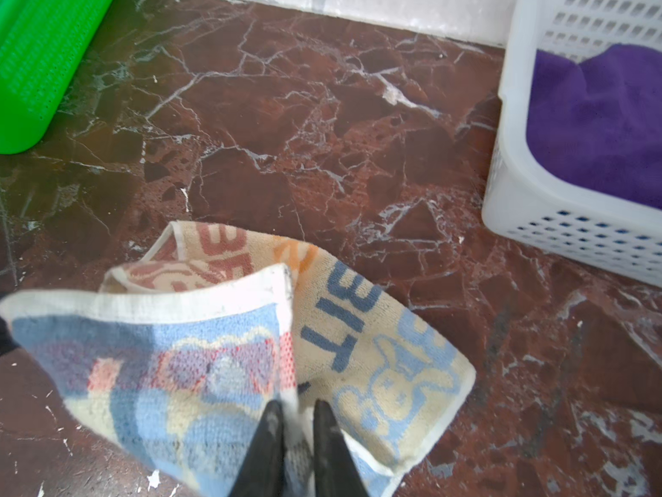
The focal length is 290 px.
[request] At what distance from the camera does pixel <462, 24> appear?
[reply] around 15.1 inches
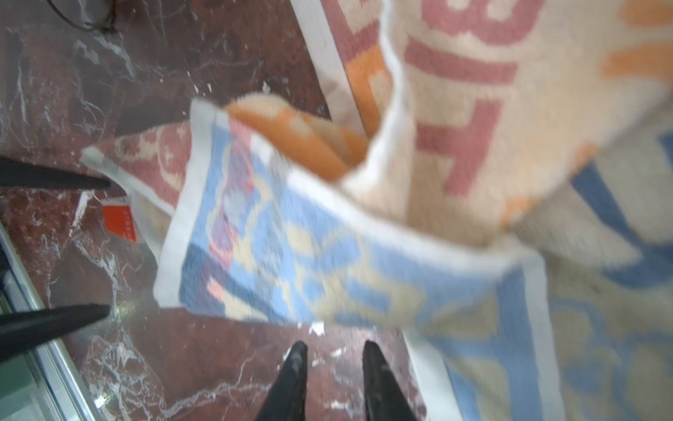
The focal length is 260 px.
[request] At what distance from the camera does pixel <409, 359> appear?
[reply] around 5.0 inches
